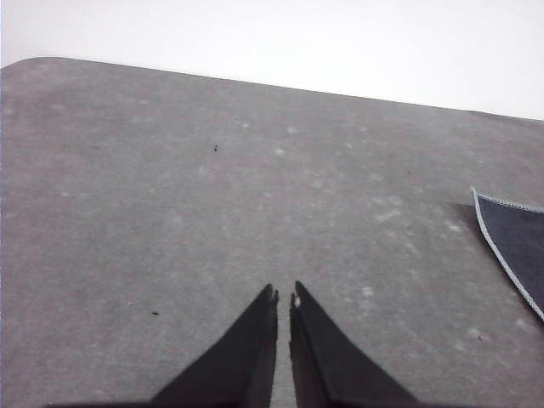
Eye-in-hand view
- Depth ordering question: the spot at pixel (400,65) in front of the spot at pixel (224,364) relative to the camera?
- no
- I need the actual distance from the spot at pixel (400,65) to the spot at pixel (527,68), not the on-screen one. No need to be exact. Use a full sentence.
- The spot at pixel (527,68) lies at a distance from the spot at pixel (400,65) of about 9 inches.
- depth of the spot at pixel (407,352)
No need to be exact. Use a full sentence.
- From the viewpoint of this photo, the spot at pixel (407,352) is 10 inches away.
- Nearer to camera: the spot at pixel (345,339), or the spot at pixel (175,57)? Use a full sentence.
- In the depth comparison of the spot at pixel (345,339) and the spot at pixel (175,57), the closer one is the spot at pixel (345,339).
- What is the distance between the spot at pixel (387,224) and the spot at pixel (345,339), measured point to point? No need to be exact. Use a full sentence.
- The vector from the spot at pixel (387,224) to the spot at pixel (345,339) has a length of 12 inches.
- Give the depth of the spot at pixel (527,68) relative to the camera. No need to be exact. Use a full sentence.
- From the lens, the spot at pixel (527,68) is about 27 inches away.
